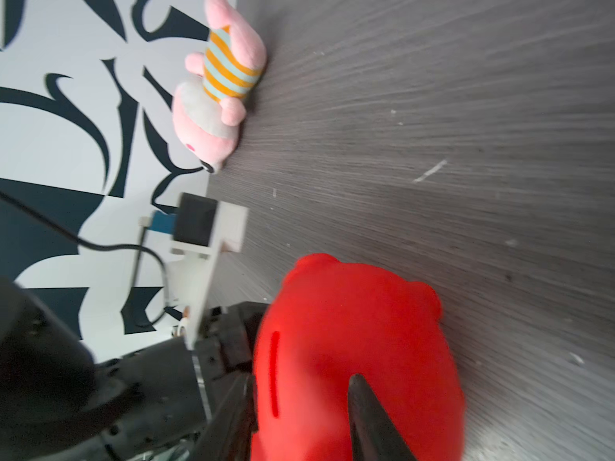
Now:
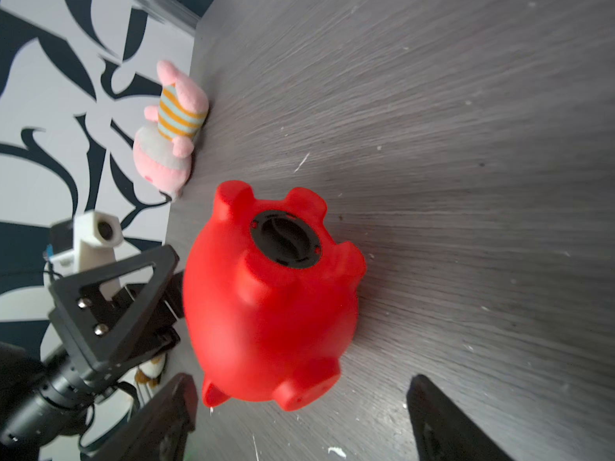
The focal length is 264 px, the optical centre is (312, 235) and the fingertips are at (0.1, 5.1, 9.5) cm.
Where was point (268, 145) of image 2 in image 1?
[365, 132]
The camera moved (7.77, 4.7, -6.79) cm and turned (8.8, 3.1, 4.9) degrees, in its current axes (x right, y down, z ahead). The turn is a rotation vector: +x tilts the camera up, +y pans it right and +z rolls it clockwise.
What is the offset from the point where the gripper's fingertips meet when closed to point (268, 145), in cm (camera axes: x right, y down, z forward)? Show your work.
Match in image 1: (365, 132)
Lens distortion: small
Without the rotation = (365, 132) rotated by (-8.8, -3.1, -4.9) degrees = (341, 174)
Shift in x = 341 − 268 = 73 px
Pixels from centre = 341 − 312 = 29 px
Depth = (focal length × move right − pixels from centre × move ahead) ÷ shift = (264 × 7.77 − 29 × (-6.79)) ÷ 73 = (2051.28 − (-196.91)) ÷ 73 = 2248.19 ÷ 73 = 30.8 cm
Right of the camera ≈ -5.2 cm
Down from the camera ≈ -9.7 cm
Offset = (right, down, depth) − fingertips = (-5.2, -9.7, 30.8) − (0.1, 5.1, 9.5) = (-5.3, -14.8, 21.3) cm
Between the fingers? no
